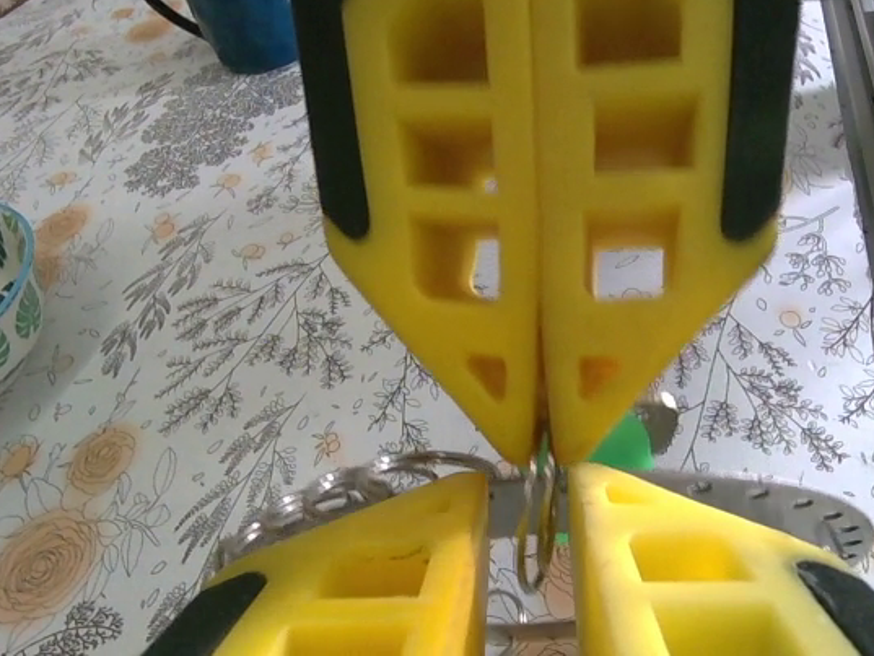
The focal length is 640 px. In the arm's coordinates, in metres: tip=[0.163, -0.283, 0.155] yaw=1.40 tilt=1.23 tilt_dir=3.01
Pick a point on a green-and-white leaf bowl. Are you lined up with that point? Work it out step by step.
Green-and-white leaf bowl: pixel (17, 298)
Spot straight below the gripper: (528, 498)
Error right in the image ≈ -0.221 m
Error up in the image ≈ 0.131 m
Image right, in the arm's axes = (cos(yaw), sin(yaw)) = (cos(1.40), sin(1.40)) = (0.170, 0.985)
Image up, in the arm's axes = (-sin(yaw), cos(yaw)) = (-0.985, 0.170)
Move = error right · image right + error up · image up = -0.221 · (0.170, 0.985) + 0.131 · (-0.985, 0.170) = (-0.167, -0.195) m
Target = tip + move = (0.163, -0.283) + (-0.167, -0.195) = (-0.004, -0.478) m
Distance to move = √((-0.167)² + (-0.195)²) = 0.257 m
Lined up (within 0.02 m)? 0.257 ≥ 0.02, so no
